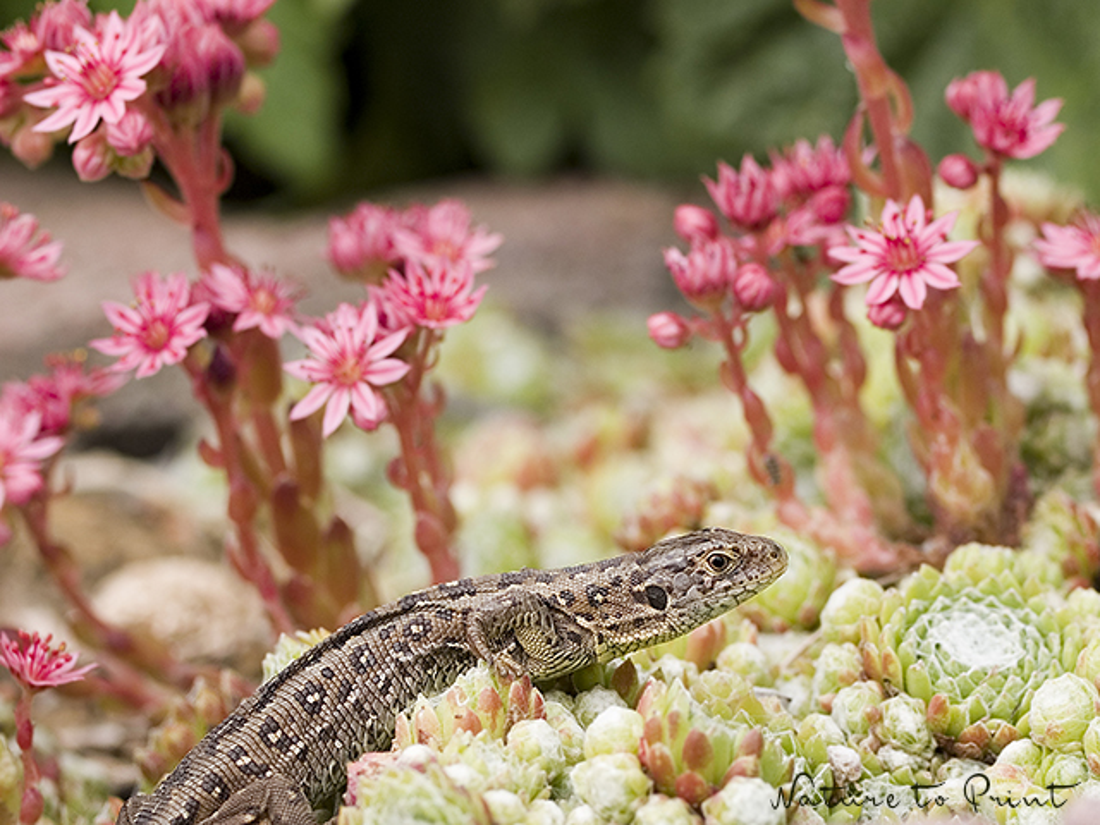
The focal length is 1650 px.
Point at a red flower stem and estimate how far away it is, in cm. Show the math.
Position in the image: (239, 499)
Opposite edges: (191, 354), (281, 629)
Apparent size = √((281 − 191)² + (629 − 354)²) = 289 px
True size ≈ 3.3 cm
Distance = focal length × true size / apparent size = 1650 × 3.3 / 289 = 18.8 cm
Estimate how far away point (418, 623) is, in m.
0.161
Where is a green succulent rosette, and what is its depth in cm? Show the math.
Position in the image: (971, 645)
Opposite edges: (889, 691), (1056, 593)
Apparent size = √((1056 − 889)² + (691 − 593)²) = 194 px
True size ≈ 1.9 cm
Distance = focal length × true size / apparent size = 1650 × 1.9 / 194 = 16.2 cm
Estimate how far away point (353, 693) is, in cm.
15.8
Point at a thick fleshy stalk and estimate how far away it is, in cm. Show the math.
Position in the image: (423, 458)
Opposite edges: (409, 339), (439, 581)
Apparent size = √((439 − 409)² + (581 − 339)²) = 244 px
True size ≈ 2.8 cm
Distance = focal length × true size / apparent size = 1650 × 2.8 / 244 = 18.9 cm
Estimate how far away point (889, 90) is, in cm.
18.3
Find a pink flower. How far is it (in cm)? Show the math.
Position in the image: (901, 255)
Opposite edges: (832, 275), (975, 241)
Apparent size = √((975 − 832)² + (275 − 241)²) = 147 px
True size ≈ 1.5 cm
Distance = focal length × true size / apparent size = 1650 × 1.5 / 147 = 16.8 cm
